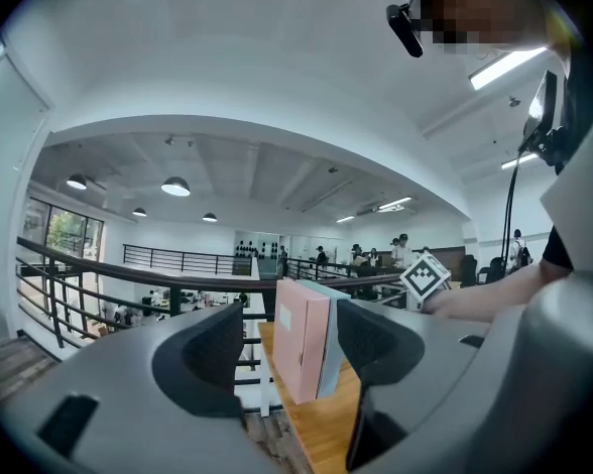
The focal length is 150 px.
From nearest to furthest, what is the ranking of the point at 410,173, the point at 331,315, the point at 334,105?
the point at 331,315 < the point at 334,105 < the point at 410,173

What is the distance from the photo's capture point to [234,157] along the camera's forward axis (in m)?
3.402

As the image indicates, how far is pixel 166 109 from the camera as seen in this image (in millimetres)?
718

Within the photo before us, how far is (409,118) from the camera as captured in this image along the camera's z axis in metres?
1.977

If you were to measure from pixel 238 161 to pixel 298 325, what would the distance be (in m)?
4.207

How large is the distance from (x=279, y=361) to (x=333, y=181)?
15.170ft

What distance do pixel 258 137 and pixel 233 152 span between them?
8.852ft

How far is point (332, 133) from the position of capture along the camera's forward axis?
4.025ft

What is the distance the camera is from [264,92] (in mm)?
1037

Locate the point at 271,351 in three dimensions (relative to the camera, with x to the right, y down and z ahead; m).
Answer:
(-0.098, 0.481, 0.554)

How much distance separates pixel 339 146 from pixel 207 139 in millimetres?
3013

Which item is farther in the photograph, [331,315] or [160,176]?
[160,176]

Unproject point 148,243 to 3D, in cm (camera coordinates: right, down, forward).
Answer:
(-618.3, 36.1, 483.4)

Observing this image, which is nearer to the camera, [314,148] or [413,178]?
[314,148]

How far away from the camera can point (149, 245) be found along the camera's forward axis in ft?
15.922

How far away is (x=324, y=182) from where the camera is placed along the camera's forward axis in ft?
14.811

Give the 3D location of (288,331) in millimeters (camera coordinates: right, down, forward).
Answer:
(-19, 270, 400)

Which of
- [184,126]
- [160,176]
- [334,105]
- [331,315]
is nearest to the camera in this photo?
[331,315]

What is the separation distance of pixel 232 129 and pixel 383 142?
1690 mm

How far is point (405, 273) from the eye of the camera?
26.5cm

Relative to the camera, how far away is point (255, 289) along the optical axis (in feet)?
3.026

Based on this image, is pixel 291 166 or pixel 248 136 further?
pixel 291 166

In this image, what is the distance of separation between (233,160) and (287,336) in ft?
13.802
